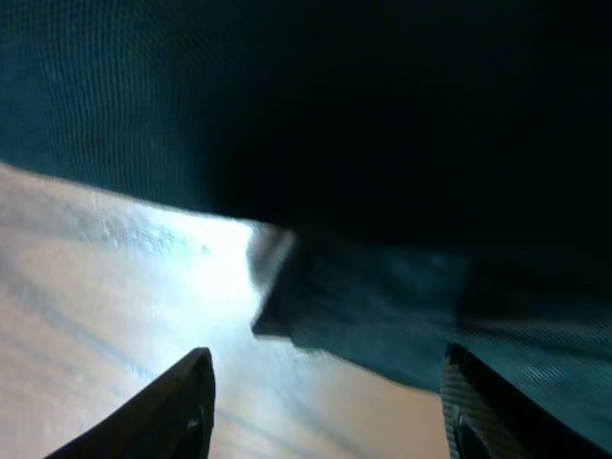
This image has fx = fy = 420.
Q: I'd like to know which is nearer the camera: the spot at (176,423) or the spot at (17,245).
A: The spot at (176,423).
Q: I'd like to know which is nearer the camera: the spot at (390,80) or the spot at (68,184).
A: The spot at (390,80).
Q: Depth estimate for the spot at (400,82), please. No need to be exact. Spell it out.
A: Eighty-one millimetres.
